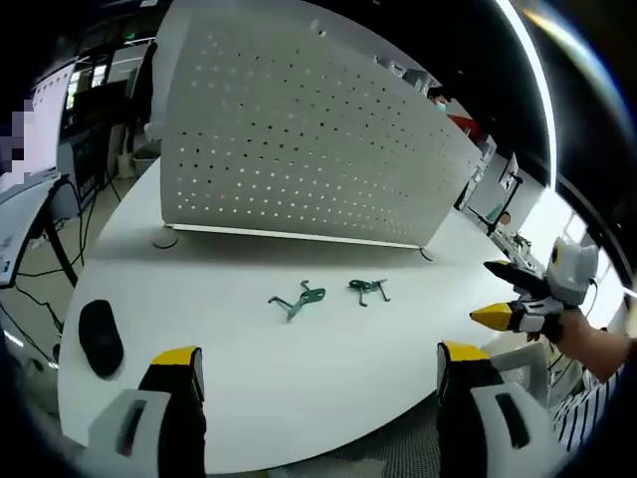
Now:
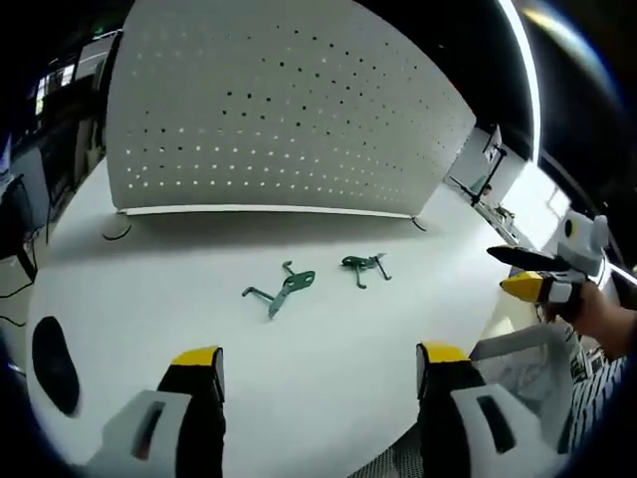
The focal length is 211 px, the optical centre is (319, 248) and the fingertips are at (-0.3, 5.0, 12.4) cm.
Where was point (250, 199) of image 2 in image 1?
[278, 226]
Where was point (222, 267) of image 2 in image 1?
[252, 280]
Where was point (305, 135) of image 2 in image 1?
[324, 178]
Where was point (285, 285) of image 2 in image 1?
[301, 297]
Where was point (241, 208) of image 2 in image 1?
[270, 234]
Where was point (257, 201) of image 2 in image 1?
[283, 228]
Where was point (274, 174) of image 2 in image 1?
[298, 208]
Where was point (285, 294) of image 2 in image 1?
[301, 304]
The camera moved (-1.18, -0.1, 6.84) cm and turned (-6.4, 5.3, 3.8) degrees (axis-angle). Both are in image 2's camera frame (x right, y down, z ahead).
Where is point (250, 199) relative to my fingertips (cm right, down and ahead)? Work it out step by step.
In image 1: (278, 226)
Lens distortion: small
Without the rotation = (278, 226) rotated by (6.4, -5.3, -3.8) degrees = (254, 205)
Disparity in y = 205 - 199 = 6 px, too small to triangulate
Estimated depth ≈ 31.5 cm
Right of the camera ≈ -10.9 cm
Down from the camera ≈ -7.8 cm
Offset = (right, down, depth) - fingertips = (-10.9, -7.8, 31.5) - (-0.3, 5.0, 12.4) = (-10.6, -12.8, 19.1) cm
Between the fingers? no
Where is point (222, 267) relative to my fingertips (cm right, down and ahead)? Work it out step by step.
In image 1: (252, 280)
Lens distortion: too large to triangulate
Estimated depth ≈ 23.2 cm
Right of the camera ≈ -11.5 cm
Down from the camera ≈ 2.2 cm
Offset = (right, down, depth) - fingertips = (-11.5, 2.2, 23.2) - (-0.3, 5.0, 12.4) = (-11.2, -2.8, 10.8) cm
Between the fingers? no
